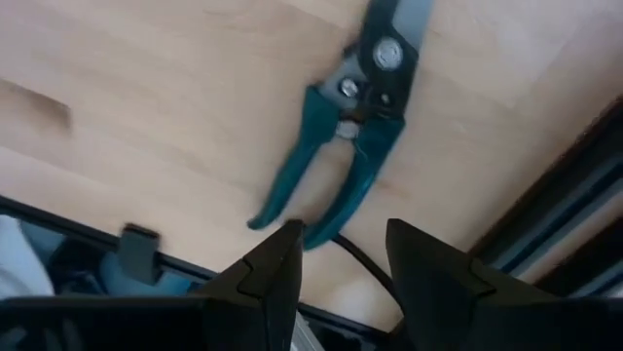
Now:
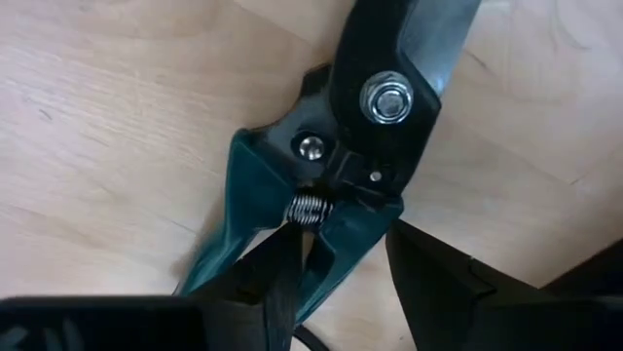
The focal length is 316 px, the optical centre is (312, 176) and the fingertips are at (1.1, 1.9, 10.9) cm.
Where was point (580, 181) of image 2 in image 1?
[518, 107]
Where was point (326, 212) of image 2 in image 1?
[359, 130]
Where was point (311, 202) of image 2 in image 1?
[350, 124]
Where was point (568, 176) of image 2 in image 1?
[508, 103]
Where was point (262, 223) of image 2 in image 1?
[322, 139]
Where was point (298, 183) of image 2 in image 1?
[342, 112]
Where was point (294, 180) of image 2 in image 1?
[340, 111]
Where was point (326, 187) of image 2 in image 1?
[359, 112]
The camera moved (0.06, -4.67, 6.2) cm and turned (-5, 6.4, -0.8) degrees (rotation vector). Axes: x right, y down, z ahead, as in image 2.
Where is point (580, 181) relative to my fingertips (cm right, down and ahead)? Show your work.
Match in image 1: (518, 107)
Lens distortion: small
Without the rotation = (518, 107) rotated by (5, -6.4, 0.8) degrees = (476, 85)
Disparity in x = 476 - 580 = -104 px
Pixels from centre = 476 - 312 = 164 px
Depth = (focal length * move right - pixels from centre * move ahead) / disparity = (316 * 0.06 - 164 * 6.2) / (-104) = (18.96 - 1016.8) / (-104) = -997.84 / (-104) = 9.6 cm
Right of the camera = (x - centre x) * depth / focal length = (580 - 312) * 9.6 / 316 = 8.1 cm
Down from the camera = (y - centre y) * depth / focal length = (181 - 176) * 9.6 / 316 = 0.2 cm
Offset = (right, down, depth) - fingertips = (8.1, 0.2, 9.6) - (1.1, 1.9, 10.9) = (7.0, -1.7, -1.3) cm
Between the fingers? no
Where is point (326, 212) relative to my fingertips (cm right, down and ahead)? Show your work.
Match in image 1: (359, 130)
Lens distortion: small
Without the rotation = (359, 130) rotated by (5, -6.4, 0.8) degrees = (325, 102)
Disparity in y = 102 - 212 = -110 px
Pixels from centre = 102 - 176 = -74 px
Depth = (focal length * move down - pixels from centre * move ahead) / disparity = (316 * (-4.67) - (-74) * 6.2) / (-110) = (-1475.72 - (-458.8)) / (-110) = -1016.92 / (-110) = 9.2 cm
Right of the camera = (x - centre x) * depth / focal length = (326 - 312) * 9.2 / 316 = 0.4 cm
Down from the camera = (y - centre y) * depth / focal length = (212 - 176) * 9.2 / 316 = 1.0 cm
Offset = (right, down, depth) - fingertips = (0.4, 1.0, 9.2) - (1.1, 1.9, 10.9) = (-0.7, -0.9, -1.7) cm
Between the fingers? maybe
